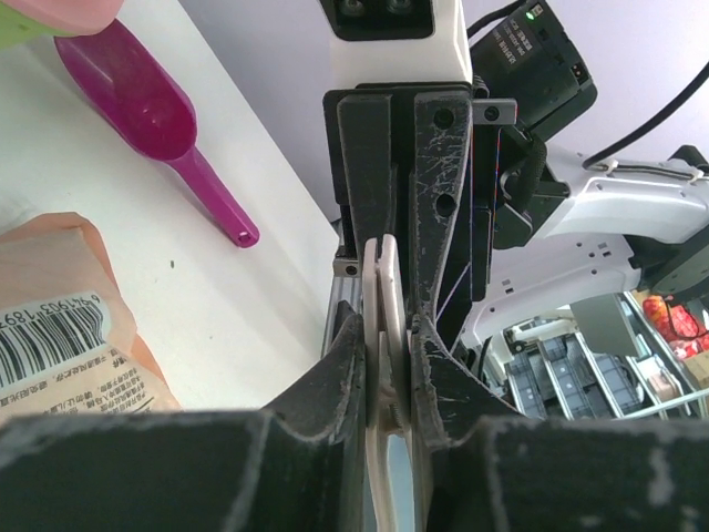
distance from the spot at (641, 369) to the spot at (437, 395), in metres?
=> 4.669
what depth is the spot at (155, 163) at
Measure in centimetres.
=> 41.8
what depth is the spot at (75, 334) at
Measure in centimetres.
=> 21.7
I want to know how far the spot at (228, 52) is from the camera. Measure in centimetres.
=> 67.7
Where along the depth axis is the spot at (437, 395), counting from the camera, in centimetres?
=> 8.4
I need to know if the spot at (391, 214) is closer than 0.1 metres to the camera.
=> No.
